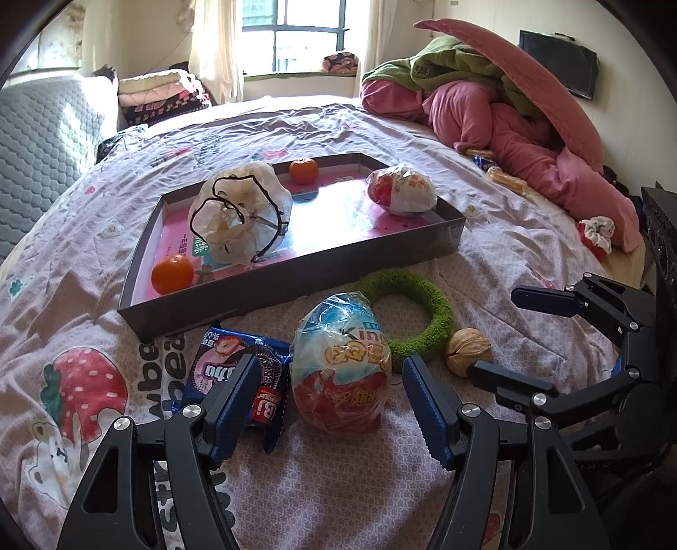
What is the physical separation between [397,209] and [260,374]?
0.202m

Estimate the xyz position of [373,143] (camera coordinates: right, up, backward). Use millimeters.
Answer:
(87, 325, -509)

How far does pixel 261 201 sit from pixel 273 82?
285.2cm

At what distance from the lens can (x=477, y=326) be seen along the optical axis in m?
0.174

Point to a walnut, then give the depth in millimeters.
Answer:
(467,351), 143 millimeters

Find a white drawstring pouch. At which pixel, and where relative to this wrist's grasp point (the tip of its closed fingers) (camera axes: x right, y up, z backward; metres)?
[240,211], offset (-0.076, 0.099, -0.066)

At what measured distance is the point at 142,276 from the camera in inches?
7.58

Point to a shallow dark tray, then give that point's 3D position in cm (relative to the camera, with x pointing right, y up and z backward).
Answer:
(448, 226), at (10.0, 5.7, -21.0)

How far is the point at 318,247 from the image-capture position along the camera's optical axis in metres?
0.230

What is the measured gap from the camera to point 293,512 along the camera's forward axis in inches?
3.71

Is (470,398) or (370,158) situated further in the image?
(370,158)

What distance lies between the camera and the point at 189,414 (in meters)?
0.069

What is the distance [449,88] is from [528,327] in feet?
2.510

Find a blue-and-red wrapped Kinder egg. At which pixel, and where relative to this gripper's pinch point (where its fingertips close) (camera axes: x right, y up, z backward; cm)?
(340, 363), offset (0.3, 0.3, 1.9)

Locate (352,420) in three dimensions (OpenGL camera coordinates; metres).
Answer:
(0.008, -0.059, -0.108)

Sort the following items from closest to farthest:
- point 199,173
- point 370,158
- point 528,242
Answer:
point 528,242 → point 370,158 → point 199,173

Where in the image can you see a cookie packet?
(230, 363)

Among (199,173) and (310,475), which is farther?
(199,173)

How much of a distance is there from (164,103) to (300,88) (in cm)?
158.9

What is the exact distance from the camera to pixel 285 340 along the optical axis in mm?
165

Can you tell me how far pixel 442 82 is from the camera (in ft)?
2.028

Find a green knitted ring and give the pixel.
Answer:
[423, 315]

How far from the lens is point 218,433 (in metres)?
0.066
